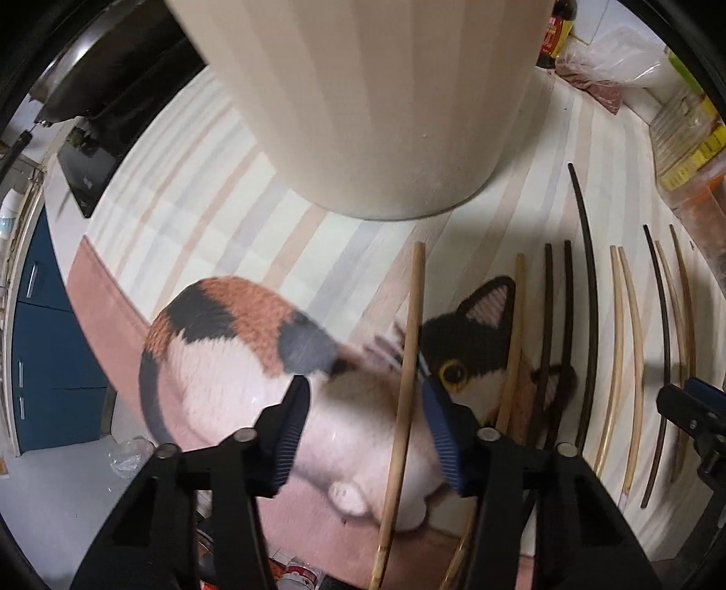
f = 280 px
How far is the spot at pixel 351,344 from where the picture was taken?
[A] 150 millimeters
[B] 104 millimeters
A
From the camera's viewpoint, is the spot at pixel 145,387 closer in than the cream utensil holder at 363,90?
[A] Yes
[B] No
B
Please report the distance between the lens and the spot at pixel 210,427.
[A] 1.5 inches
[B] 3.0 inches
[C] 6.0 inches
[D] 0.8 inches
C
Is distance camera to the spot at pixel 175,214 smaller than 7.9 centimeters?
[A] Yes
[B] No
B
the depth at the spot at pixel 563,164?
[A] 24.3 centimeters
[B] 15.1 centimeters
B
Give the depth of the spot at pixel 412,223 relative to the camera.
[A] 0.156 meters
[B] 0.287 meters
A
